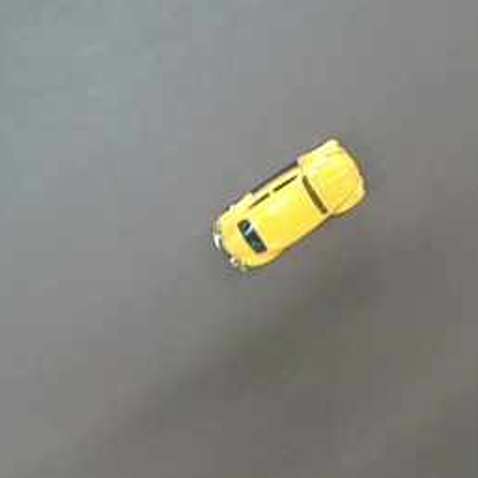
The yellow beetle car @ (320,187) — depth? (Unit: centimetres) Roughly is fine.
It's about 49 cm away.
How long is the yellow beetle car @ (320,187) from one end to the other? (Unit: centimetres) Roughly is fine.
11 cm, roughly.
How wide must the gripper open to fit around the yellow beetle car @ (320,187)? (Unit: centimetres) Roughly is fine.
My estimate is 4 cm.
